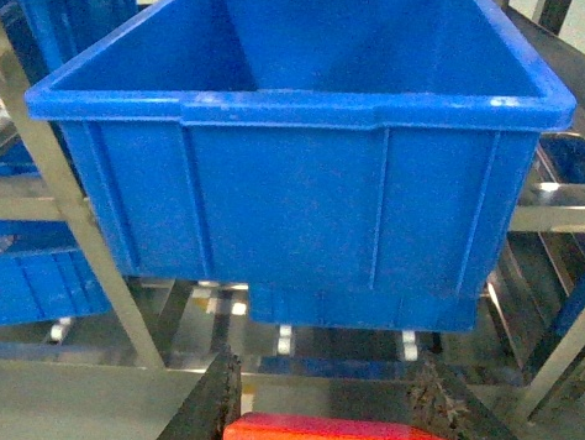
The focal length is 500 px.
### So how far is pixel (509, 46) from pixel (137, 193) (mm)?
304 mm

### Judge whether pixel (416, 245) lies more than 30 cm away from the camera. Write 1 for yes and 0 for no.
1

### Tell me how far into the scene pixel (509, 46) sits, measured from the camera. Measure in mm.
390 mm

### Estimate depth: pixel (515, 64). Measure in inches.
14.4 in

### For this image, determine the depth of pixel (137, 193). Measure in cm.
37.4 cm

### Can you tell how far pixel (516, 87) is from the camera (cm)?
35.6 cm

